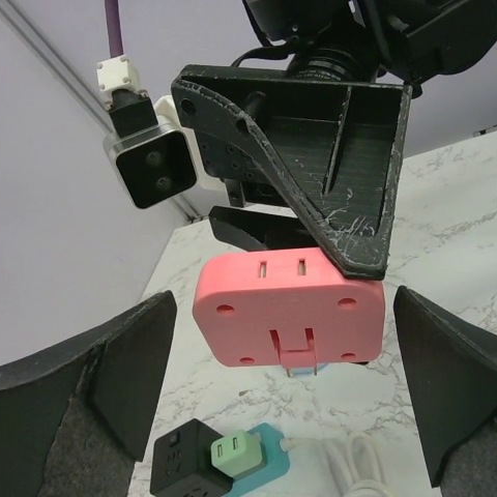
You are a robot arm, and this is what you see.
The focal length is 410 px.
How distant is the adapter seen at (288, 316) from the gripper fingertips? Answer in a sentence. Measured from the fingertips, the adapter seen at (288, 316) is 15 millimeters away.
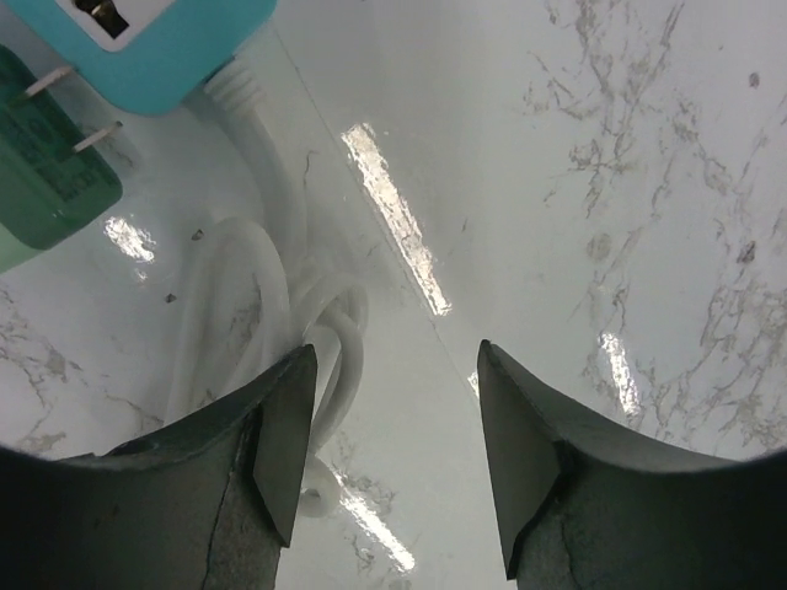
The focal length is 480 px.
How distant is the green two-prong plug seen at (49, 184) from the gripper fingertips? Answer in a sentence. Measured from the fingertips, the green two-prong plug seen at (49, 184) is 98 millimeters away.
